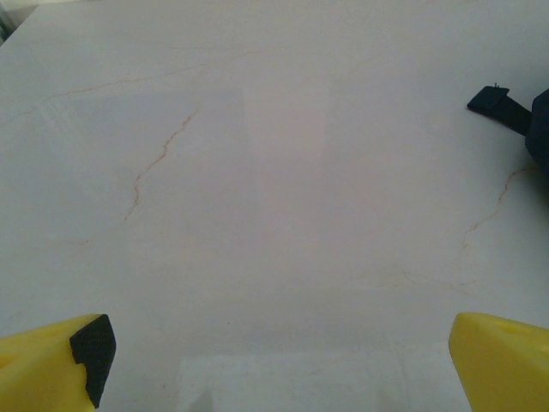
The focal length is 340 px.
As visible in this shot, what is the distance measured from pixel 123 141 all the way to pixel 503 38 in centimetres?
31.5

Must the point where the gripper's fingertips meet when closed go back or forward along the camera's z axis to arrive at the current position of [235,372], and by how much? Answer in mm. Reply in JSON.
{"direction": "forward", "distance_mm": 46}

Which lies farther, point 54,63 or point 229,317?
point 54,63

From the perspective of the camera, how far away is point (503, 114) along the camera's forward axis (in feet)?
0.709

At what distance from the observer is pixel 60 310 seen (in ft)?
0.530

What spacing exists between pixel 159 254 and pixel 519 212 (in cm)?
19.1

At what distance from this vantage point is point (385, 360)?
13.8 cm

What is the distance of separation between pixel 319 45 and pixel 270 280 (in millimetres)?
218

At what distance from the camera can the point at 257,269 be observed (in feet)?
0.549

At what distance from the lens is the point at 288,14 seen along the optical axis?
0.330 m

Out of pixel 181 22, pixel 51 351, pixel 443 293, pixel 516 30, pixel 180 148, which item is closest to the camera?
pixel 51 351

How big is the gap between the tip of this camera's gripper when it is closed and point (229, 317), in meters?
0.067

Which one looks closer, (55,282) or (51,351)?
(51,351)

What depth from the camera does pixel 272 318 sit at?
0.152 metres

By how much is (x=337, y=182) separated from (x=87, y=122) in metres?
0.189

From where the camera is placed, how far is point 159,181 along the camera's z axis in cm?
20.8

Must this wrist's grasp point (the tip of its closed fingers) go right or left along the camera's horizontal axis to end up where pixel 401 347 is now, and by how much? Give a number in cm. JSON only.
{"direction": "right", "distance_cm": 5.2}

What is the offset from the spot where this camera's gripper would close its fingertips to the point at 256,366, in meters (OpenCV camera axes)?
(-0.009, 0.032, 0.047)

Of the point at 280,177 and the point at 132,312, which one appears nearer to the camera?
the point at 132,312

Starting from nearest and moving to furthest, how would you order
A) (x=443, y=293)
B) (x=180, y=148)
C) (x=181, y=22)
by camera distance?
(x=443, y=293) → (x=180, y=148) → (x=181, y=22)

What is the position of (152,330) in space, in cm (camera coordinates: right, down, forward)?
(-5.6, 5.7, 15.3)

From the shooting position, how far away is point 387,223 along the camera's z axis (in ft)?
0.584

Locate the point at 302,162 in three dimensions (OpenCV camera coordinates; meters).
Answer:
(0.017, -0.026, 0.209)

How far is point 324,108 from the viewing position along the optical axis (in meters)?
0.238

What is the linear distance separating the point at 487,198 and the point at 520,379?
0.138 meters

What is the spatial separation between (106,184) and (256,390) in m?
0.150

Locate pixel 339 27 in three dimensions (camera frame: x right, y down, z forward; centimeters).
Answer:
(5.9, -16.4, 30.8)
